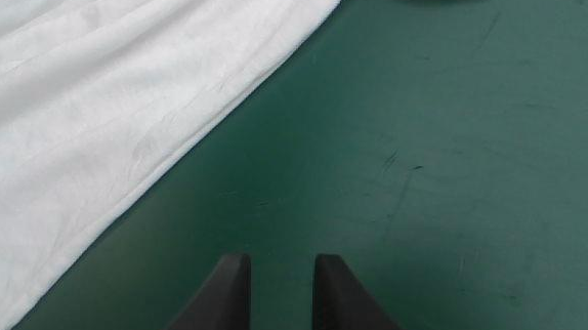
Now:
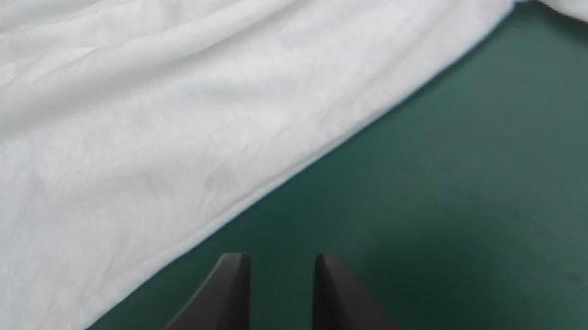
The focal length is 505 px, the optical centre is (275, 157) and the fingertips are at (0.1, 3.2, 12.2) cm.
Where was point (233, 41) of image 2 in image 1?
[145, 39]
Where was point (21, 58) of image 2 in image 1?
out of view
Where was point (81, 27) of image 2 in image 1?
[15, 43]
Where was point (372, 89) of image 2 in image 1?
[257, 57]
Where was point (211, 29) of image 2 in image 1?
[125, 28]
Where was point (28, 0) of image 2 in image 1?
out of view
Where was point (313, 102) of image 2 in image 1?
[214, 76]
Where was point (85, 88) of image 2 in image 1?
[21, 94]
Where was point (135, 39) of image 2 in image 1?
[61, 45]
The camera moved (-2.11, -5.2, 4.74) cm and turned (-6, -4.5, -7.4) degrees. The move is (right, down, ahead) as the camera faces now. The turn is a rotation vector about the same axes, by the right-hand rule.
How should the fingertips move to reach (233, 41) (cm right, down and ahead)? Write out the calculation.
Match in image 1: (145, 39)
Lens distortion: small
Corrected for the turn = (145, 39) rotated by (6, 4.5, 7.4) degrees = (203, -30)
Shift in y = -30 − 41 = -71 px
Pixels from centre = -30 − 157 = -187 px
Depth = (focal length × move down − pixels from centre × move ahead) / shift = (505 × (-5.2) − (-187) × 4.74) / (-71) = (-2626 − (-886.38)) / (-71) = -1739.62 / (-71) = 24.5 cm
Right of the camera = (x − centre x) × depth / focal length = (233 − 275) × 24.5 / 505 = -2.0 cm
Down from the camera = (y − centre y) × depth / focal length = (41 − 157) × 24.5 / 505 = -5.6 cm
Offset = (right, down, depth) − fingertips = (-2.0, -5.6, 24.5) − (0.1, 3.2, 12.2) = (-2.1, -8.8, 12.3) cm
Between the fingers? no
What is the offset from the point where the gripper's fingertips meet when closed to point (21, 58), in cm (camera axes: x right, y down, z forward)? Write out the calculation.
Match in image 1: out of view, so can't triangulate
Depth ≈ 27.3 cm
Right of the camera = (x − centre x) × depth / focal length = (21 − 275) × 27.3 / 505 = -13.7 cm
Down from the camera = (y − centre y) × depth / focal length = (58 − 157) × 27.3 / 505 = -5.4 cm
Offset = (right, down, depth) − fingertips = (-13.7, -5.4, 27.3) − (0.1, 3.2, 12.2) = (-13.8, -8.6, 15.1) cm
Between the fingers? no
